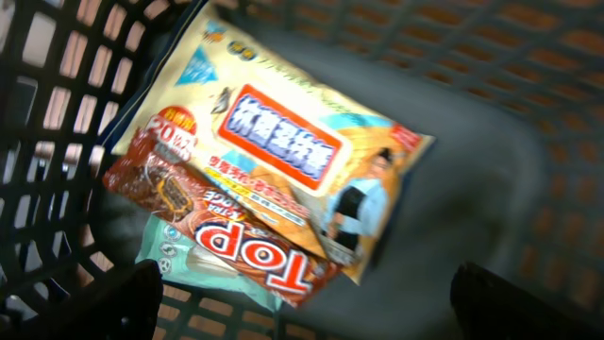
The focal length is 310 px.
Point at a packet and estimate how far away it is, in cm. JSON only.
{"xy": [305, 155], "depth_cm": 22.5}
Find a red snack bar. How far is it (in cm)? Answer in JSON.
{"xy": [149, 176], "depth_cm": 20.7}
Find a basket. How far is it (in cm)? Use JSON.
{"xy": [478, 70], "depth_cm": 21.1}
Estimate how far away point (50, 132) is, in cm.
19.5
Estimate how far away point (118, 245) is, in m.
0.26
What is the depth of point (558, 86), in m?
0.20
